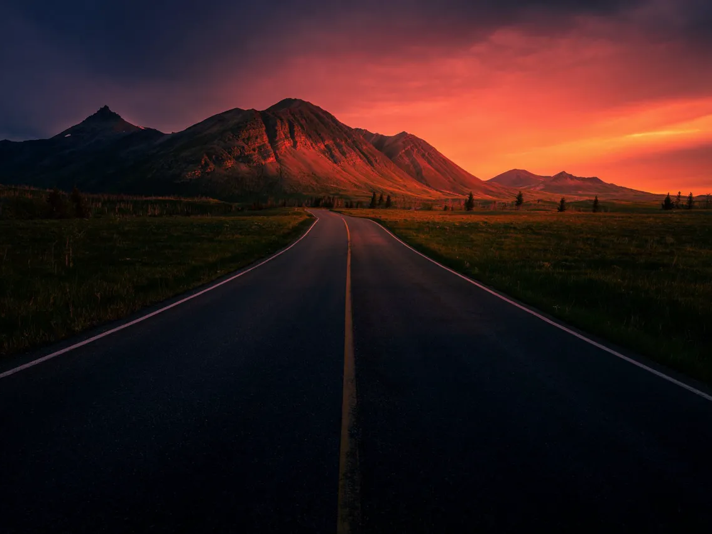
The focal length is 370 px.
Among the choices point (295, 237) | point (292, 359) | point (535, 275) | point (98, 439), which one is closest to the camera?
point (98, 439)

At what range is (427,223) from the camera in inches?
1877

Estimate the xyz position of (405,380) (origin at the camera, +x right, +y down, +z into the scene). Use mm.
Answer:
(677, 1584, 5246)

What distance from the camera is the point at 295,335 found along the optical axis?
7045 mm

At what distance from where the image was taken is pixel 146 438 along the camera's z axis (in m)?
3.62

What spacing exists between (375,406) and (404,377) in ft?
3.22

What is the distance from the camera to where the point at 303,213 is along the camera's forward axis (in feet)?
219

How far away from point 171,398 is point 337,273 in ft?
32.2

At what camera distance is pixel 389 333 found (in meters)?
7.34

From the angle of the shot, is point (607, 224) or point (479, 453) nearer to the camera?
point (479, 453)

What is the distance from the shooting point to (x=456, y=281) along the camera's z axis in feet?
43.7

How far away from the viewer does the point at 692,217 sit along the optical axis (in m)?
61.0

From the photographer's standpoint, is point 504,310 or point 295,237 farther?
point 295,237

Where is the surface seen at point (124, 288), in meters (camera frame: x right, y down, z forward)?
(-6.68, 0.61, 10.32)

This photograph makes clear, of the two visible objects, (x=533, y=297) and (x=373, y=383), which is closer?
(x=373, y=383)

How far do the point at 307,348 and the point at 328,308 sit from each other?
2.76m

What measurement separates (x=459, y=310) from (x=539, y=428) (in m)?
5.25

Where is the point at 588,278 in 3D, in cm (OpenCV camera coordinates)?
(811, 41, 1358)

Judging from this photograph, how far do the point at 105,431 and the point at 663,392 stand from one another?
22.9 ft

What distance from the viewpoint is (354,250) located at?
21194 mm

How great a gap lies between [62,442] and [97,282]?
880 cm

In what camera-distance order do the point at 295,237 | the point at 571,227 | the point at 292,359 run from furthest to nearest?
the point at 571,227 → the point at 295,237 → the point at 292,359

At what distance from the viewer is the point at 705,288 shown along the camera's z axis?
12.3 m
